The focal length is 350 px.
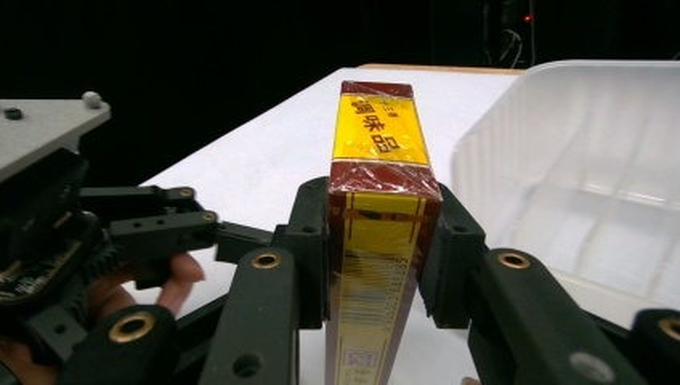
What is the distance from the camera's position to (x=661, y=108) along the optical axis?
20.3 centimetres

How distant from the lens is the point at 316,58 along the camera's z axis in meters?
1.244

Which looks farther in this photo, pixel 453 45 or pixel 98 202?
pixel 453 45

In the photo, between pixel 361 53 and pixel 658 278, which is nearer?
pixel 658 278

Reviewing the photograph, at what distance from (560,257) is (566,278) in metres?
0.080

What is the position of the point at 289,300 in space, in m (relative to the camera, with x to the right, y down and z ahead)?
(-0.008, 0.019, 0.059)

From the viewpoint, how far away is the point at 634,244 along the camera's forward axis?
0.211m

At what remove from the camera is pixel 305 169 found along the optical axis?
38.0 cm

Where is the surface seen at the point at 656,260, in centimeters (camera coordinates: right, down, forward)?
(18.3, 3.9, 19.9)

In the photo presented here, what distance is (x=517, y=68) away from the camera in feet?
5.790

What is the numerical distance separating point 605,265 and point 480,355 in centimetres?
18.7

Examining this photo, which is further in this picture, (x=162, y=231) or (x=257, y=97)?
(x=257, y=97)

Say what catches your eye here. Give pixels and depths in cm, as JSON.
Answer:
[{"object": "tray wall", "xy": [576, 169], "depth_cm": 22.8}, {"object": "yellow-and-maroon box", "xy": [377, 241], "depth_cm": 8.3}]

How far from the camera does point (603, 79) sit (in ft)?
0.708

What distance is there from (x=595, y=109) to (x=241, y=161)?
35.6cm

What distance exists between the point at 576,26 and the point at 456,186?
1721mm

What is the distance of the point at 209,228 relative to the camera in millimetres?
151

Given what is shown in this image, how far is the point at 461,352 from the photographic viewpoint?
18.7cm
